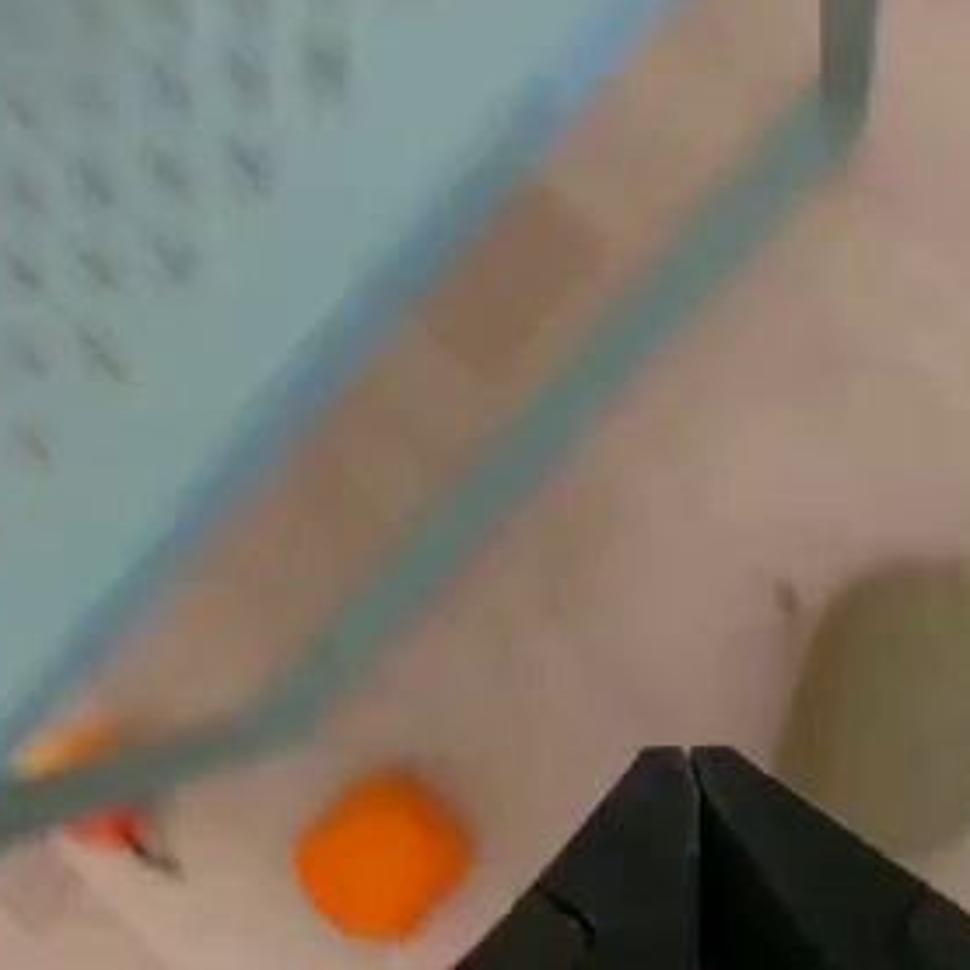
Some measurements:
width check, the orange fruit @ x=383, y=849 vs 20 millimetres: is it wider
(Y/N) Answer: Y
